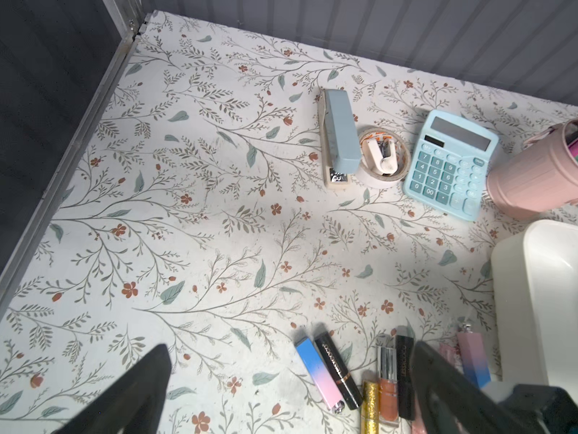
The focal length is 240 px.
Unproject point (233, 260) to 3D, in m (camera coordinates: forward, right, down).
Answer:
(0.322, -0.074, 0.055)

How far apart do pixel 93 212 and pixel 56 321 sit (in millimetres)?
125

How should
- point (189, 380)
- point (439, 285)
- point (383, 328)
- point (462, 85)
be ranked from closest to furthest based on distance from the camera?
point (189, 380) < point (383, 328) < point (439, 285) < point (462, 85)

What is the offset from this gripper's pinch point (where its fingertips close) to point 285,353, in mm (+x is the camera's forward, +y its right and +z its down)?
(198, -4, 103)

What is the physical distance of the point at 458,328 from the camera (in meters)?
0.327

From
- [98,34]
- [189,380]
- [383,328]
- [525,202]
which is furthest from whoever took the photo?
[98,34]

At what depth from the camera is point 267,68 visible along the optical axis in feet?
1.432

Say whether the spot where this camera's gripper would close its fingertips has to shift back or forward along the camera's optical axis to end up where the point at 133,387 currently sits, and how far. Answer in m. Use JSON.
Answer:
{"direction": "back", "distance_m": 0.022}

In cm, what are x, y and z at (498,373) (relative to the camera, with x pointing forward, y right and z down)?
(31.4, 27.1, 18.9)

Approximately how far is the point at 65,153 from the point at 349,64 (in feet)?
1.679

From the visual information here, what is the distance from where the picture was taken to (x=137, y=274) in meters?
0.303

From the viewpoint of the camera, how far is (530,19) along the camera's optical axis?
393 mm

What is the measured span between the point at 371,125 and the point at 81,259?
46.3 cm

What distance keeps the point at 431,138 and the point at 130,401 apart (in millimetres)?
459

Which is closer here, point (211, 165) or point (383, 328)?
point (383, 328)

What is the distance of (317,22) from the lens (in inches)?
17.54

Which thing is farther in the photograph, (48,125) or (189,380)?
(48,125)

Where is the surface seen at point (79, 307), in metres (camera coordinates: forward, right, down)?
(0.284, -0.246, 0.100)

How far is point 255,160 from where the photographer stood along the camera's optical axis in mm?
374

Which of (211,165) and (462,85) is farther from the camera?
(462,85)

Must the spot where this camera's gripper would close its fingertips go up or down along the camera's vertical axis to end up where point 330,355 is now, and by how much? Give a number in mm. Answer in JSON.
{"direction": "down", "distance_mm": 101}

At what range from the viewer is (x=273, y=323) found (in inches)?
11.92

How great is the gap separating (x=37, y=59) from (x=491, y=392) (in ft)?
1.902

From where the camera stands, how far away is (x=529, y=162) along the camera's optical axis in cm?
34.3

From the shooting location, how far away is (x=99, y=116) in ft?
1.214

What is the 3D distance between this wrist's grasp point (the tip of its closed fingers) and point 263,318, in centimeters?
22.1

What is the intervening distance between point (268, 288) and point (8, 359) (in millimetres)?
289
